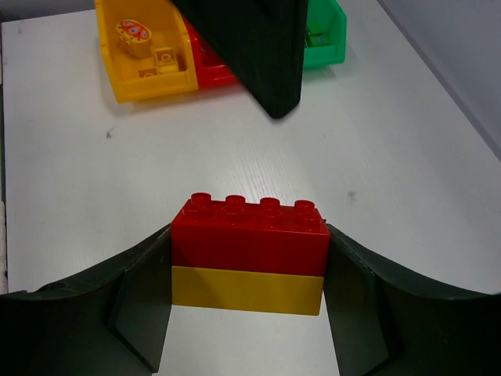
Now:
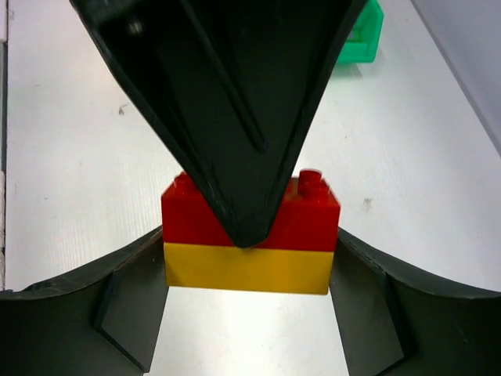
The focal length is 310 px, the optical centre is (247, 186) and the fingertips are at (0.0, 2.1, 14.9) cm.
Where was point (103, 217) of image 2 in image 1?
[97, 234]
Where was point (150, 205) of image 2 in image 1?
[140, 219]
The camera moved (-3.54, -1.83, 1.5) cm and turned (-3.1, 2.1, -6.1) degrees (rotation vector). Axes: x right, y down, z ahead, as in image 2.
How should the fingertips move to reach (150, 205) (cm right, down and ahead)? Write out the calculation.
Same point in image 1: (140, 219)
Lens distortion: small
With the camera's turn undone = (140, 219) rotated by (3.1, -2.1, 6.1) degrees = (125, 190)
Disparity in x = 125 - 150 = -25 px
Pixels from centre = 125 - 247 = -122 px
Depth = (focal length * move right - pixels from centre * move ahead) / disparity = (310 * (-3.54) - (-122) * 1.5) / (-25) = (-1097.4 - (-183)) / (-25) = -914.4 / (-25) = 36.6 cm
Right of the camera = (x - centre x) * depth / focal length = (150 - 247) * 36.6 / 310 = -11.5 cm
Down from the camera = (y - centre y) * depth / focal length = (205 - 186) * 36.6 / 310 = 2.2 cm
Offset = (right, down, depth) - fingertips = (-11.5, 2.2, 36.6) - (0.0, 2.1, 14.9) = (-11.5, 0.1, 21.7) cm
Between the fingers? no
